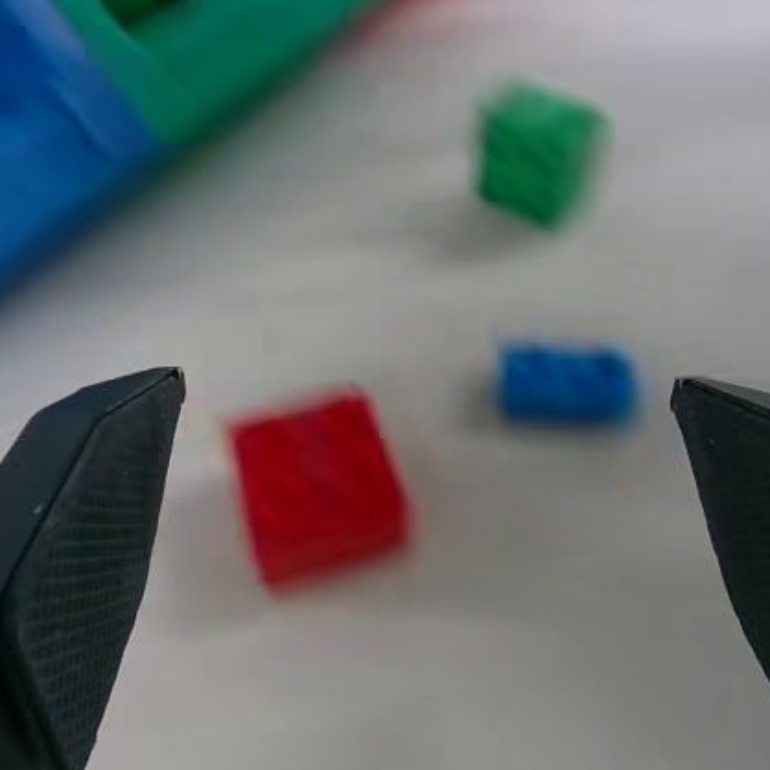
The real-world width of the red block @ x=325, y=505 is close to 0.031 m.
